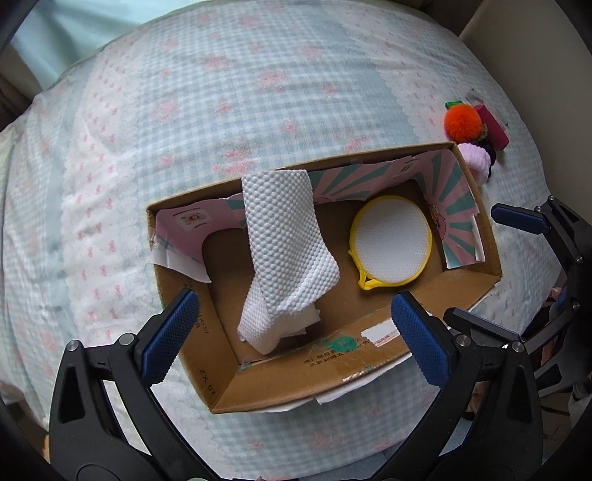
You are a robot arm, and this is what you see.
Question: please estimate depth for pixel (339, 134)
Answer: Around 0.298 m.

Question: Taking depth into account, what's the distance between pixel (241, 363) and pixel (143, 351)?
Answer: Around 0.192 m.

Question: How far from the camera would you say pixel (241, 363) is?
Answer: Around 0.218 m.

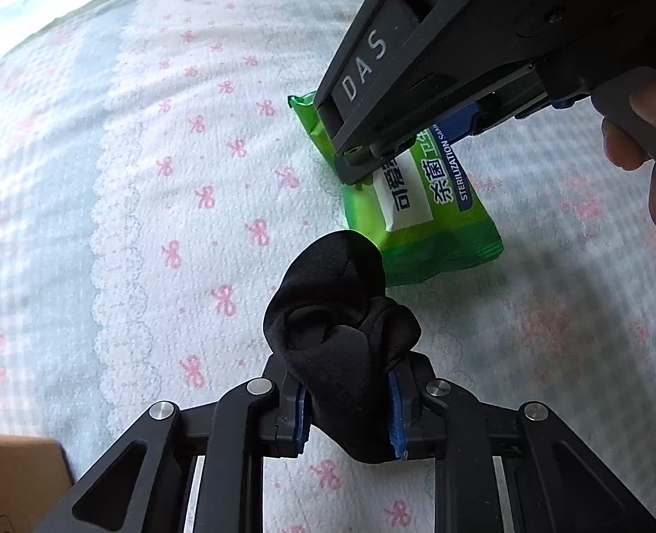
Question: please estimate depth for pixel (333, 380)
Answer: Around 0.080 m.

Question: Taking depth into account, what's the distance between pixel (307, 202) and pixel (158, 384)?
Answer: Around 0.122 m.

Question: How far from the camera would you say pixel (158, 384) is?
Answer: Around 0.135 m.

